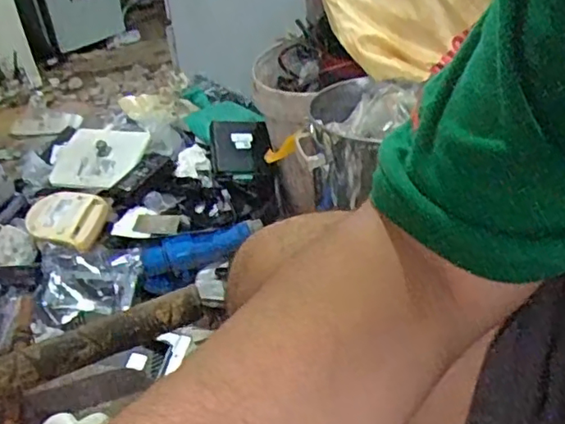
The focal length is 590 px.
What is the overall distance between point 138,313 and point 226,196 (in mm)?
722

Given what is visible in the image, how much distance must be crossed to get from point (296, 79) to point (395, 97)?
0.38m

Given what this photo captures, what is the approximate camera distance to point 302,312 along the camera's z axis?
0.27 metres

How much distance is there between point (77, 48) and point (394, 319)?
2.58 metres

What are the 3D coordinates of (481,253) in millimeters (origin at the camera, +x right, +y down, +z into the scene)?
(95, 20, 282)

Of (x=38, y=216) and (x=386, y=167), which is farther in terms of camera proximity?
(x=38, y=216)

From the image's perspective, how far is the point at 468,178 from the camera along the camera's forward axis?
266 millimetres

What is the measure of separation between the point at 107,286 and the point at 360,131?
538mm

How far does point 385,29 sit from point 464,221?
2.455 feet

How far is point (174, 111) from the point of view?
57.66 inches

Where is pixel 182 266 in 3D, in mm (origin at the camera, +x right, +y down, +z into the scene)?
(-188, 102, 1116)

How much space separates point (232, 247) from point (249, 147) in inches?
9.64

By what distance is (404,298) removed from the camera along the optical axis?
0.28 meters

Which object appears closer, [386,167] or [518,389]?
[386,167]

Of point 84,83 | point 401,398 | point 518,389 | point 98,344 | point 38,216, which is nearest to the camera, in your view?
point 401,398

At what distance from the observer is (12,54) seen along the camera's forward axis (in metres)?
2.03

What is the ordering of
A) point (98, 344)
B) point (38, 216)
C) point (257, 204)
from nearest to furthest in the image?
point (98, 344) < point (38, 216) < point (257, 204)

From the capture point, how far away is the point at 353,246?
0.30 metres

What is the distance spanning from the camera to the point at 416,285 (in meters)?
0.28

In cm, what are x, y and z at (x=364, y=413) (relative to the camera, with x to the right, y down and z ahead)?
(3.7, 9.2, 27.0)

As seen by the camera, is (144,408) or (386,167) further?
(386,167)

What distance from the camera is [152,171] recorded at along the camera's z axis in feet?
4.10

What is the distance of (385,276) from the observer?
278 millimetres
